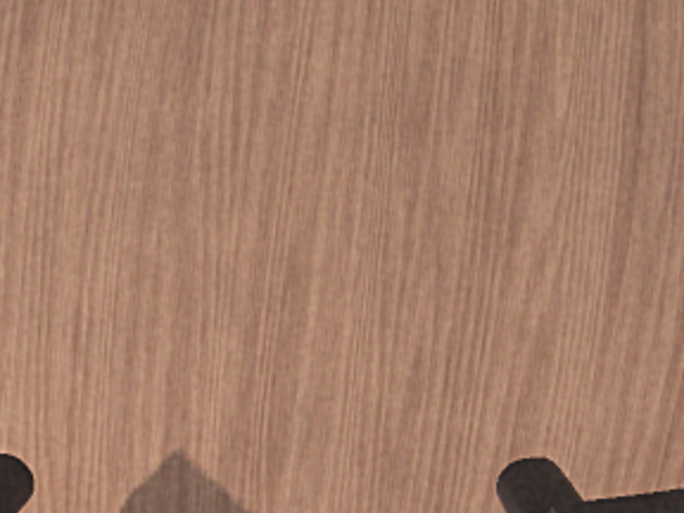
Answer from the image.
Let me know the depth of the point at (58, 279). Answer in a sentence.
Answer:
From the lens, the point at (58, 279) is about 232 mm away.
Could you estimate how far the point at (217, 488) is from the camera? Answer in a sentence.
Answer:
The point at (217, 488) sits 240 mm from the camera.
I'd like the distance from the camera to the point at (385, 70). Answer in a sentence.
Answer:
The distance between the camera and the point at (385, 70) comes out to 226 mm.
Find the depth of the point at (345, 426). Answer in a sentence.
Answer:
In this image, the depth of the point at (345, 426) is roughly 238 mm.
Depth of the point at (642, 414) from the viewer? Answer in a sentence.
Answer:
The depth at the point at (642, 414) is 238 mm.
Camera-to-point at (290, 252) range? Answer in a sentence.
Answer:
The depth of the point at (290, 252) is 232 mm.
